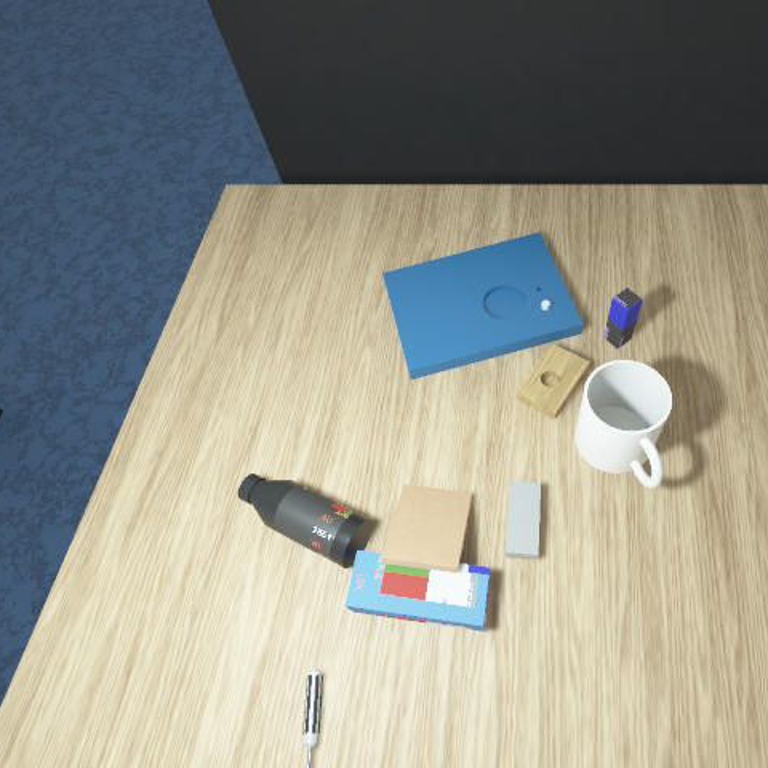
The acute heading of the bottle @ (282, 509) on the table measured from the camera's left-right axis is 30 degrees.
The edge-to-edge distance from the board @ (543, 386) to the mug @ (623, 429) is 0.023 metres.
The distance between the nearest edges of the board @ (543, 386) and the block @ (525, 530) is 0.082 metres.
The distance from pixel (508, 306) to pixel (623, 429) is 0.203 metres.
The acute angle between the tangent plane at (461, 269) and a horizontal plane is 0 degrees.
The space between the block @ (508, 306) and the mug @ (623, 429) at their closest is 0.098 metres.
